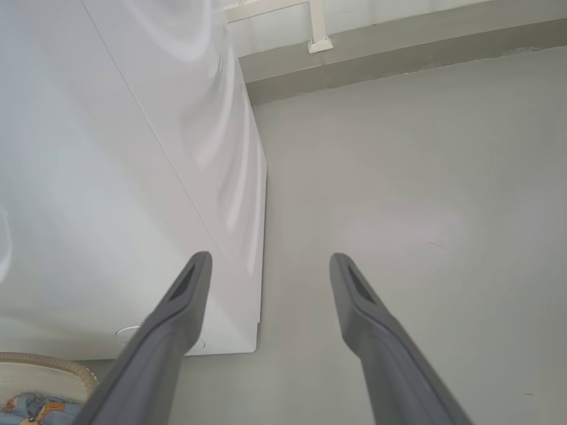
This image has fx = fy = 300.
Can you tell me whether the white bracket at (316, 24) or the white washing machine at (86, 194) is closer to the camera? The white washing machine
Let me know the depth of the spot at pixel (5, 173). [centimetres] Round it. 17 cm
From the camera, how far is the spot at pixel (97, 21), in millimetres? 160 mm
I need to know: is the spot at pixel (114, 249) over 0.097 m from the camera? Yes
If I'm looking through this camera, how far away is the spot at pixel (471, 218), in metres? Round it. 0.50 m
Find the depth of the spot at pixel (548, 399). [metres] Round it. 0.32 m
